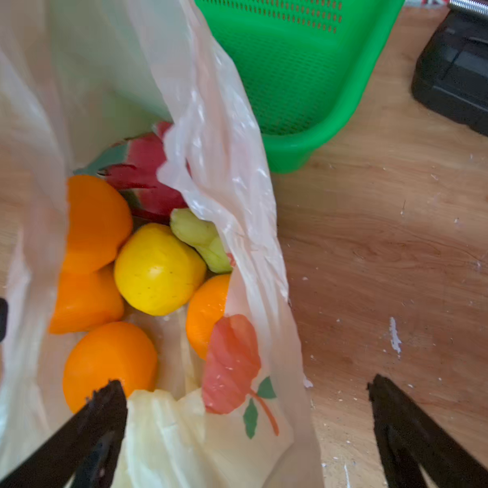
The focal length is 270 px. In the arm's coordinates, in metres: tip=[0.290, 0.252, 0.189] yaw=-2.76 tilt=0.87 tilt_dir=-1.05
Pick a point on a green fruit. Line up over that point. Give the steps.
Green fruit: at (201, 239)
Where the gripper would land: (276, 369)
Gap right in the picture: about -0.053 m
Gap up in the picture: about 0.096 m
Picture right, in the arm's axes = (cos(yaw), sin(yaw)) = (cos(-2.76), sin(-2.76)) = (-0.928, -0.372)
Picture up, in the arm's axes = (-sin(yaw), cos(yaw)) = (0.372, -0.928)
Move = gap right * picture right + gap up * picture up = -0.053 * (-0.928, -0.372) + 0.096 * (0.372, -0.928) = (0.085, -0.069) m
New position = tip + move = (0.290, 0.252) + (0.085, -0.069) = (0.375, 0.183) m
Distance to move = sqrt(0.085^2 + (-0.069)^2) = 0.109 m
Lined up already (within 0.02 m)? 0.109 >= 0.02, so no
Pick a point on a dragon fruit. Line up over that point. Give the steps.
Dragon fruit: at (147, 177)
Where the gripper would land: (276, 369)
Gap right in the picture: about -0.102 m
Gap up in the picture: about 0.149 m
Picture right, in the arm's axes = (cos(yaw), sin(yaw)) = (cos(-2.76), sin(-2.76)) = (-0.928, -0.372)
Picture up, in the arm's axes = (-sin(yaw), cos(yaw)) = (0.372, -0.928)
Move = gap right * picture right + gap up * picture up = -0.102 * (-0.928, -0.372) + 0.149 * (0.372, -0.928) = (0.150, -0.100) m
New position = tip + move = (0.290, 0.252) + (0.150, -0.100) = (0.440, 0.152) m
Distance to move = sqrt(0.150^2 + (-0.100)^2) = 0.180 m
Lined up already (within 0.02 m)? 0.180 >= 0.02, so no
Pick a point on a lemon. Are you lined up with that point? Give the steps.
Lemon: at (159, 271)
Where the gripper would land: (276, 369)
Gap right in the picture: about -0.087 m
Gap up in the picture: about 0.071 m
Picture right, in the arm's axes = (cos(yaw), sin(yaw)) = (cos(-2.76), sin(-2.76)) = (-0.928, -0.372)
Picture up, in the arm's axes = (-sin(yaw), cos(yaw)) = (0.372, -0.928)
Move = gap right * picture right + gap up * picture up = -0.087 * (-0.928, -0.372) + 0.071 * (0.372, -0.928) = (0.107, -0.034) m
New position = tip + move = (0.290, 0.252) + (0.107, -0.034) = (0.397, 0.218) m
Distance to move = sqrt(0.107^2 + (-0.034)^2) = 0.112 m
Lined up (within 0.02 m)? 0.112 >= 0.02, so no
